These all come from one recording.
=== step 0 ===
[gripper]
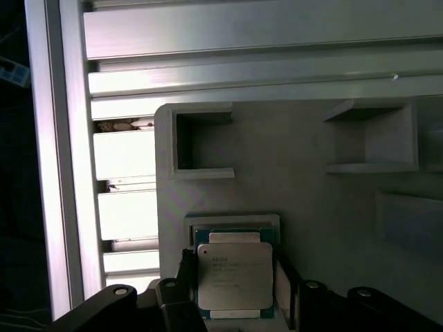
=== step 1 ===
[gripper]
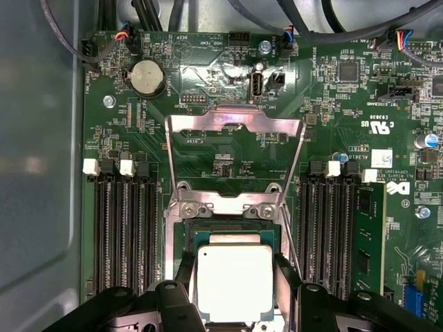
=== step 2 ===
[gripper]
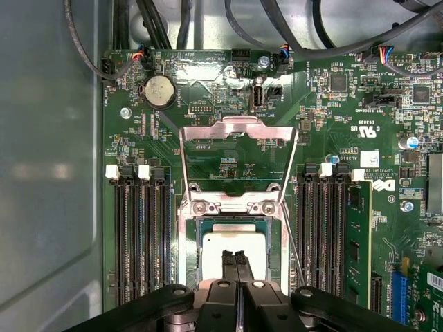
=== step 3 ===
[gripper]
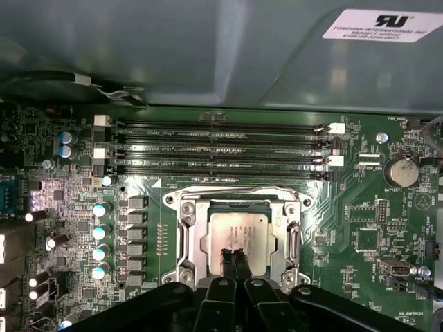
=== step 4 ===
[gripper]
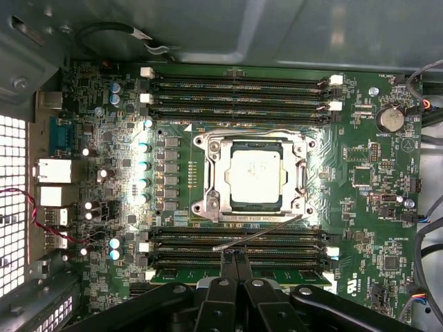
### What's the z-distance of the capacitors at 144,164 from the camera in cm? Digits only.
22.1

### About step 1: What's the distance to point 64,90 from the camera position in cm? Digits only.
15.2

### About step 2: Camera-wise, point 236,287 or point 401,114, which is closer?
point 236,287

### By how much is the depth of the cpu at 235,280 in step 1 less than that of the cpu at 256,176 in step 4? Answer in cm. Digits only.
7.4

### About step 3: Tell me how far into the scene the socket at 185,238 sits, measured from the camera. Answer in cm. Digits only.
18.6

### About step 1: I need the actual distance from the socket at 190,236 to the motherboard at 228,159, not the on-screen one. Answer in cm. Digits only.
5.2

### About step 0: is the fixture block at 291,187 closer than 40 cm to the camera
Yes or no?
Yes

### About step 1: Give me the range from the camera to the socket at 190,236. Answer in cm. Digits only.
16.1

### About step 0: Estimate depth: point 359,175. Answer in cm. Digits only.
17.4

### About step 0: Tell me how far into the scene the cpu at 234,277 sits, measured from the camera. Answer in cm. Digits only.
15.3

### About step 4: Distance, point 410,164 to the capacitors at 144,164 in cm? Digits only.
22.8

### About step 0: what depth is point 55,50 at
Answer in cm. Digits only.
17.8

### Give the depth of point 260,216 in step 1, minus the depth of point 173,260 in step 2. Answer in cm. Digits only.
-2.6

